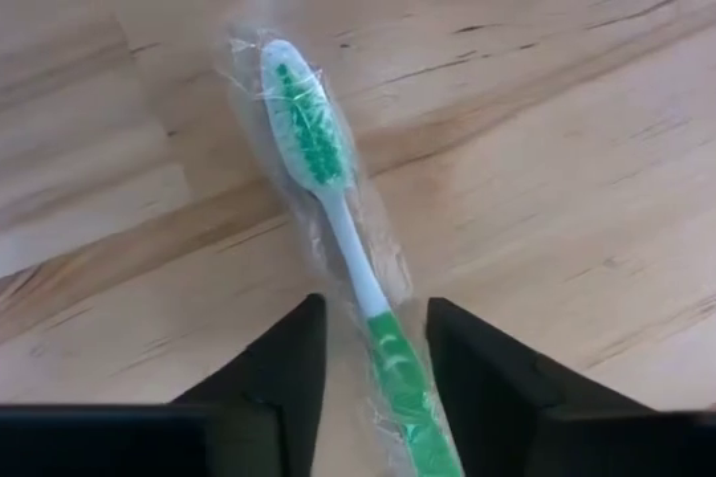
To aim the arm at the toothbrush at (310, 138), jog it 2 cm left and 5 cm up.
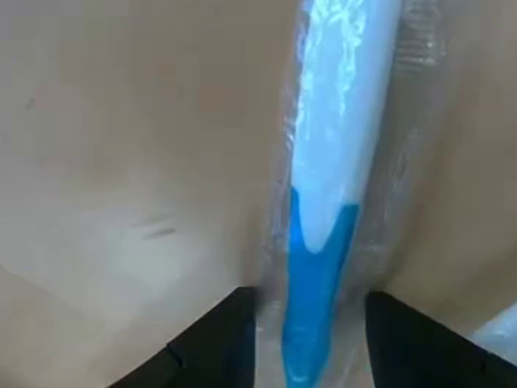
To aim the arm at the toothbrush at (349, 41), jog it 0 cm right and 6 cm up.
